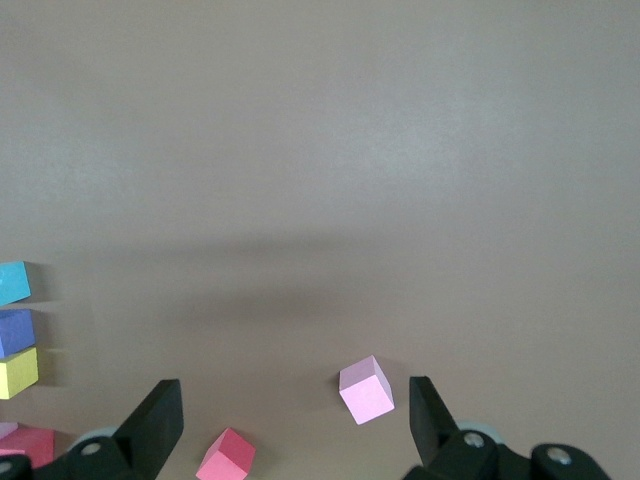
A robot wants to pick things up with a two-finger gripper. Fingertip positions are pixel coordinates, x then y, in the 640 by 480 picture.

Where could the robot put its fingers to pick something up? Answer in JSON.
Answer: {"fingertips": [[341, 400], [389, 373]]}

